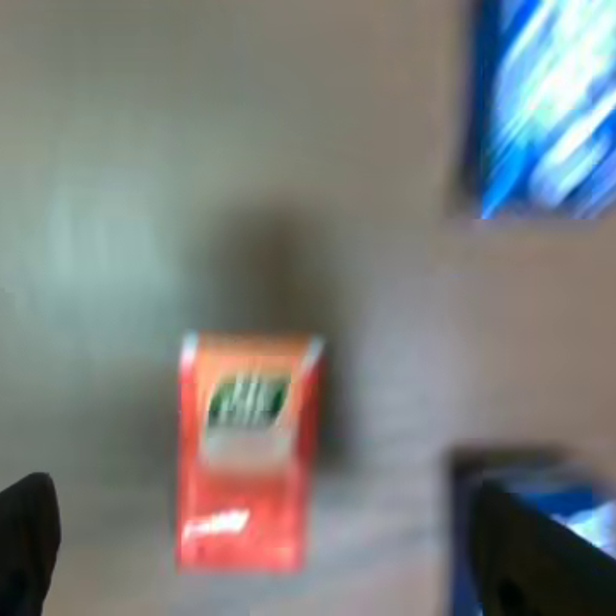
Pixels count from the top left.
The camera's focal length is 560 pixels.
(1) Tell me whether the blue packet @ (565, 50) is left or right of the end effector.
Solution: Right.
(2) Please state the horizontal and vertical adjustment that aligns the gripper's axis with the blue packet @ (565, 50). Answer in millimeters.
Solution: Right: 69mm; up: 72mm.
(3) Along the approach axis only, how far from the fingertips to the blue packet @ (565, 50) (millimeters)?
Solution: Approx. 77mm.
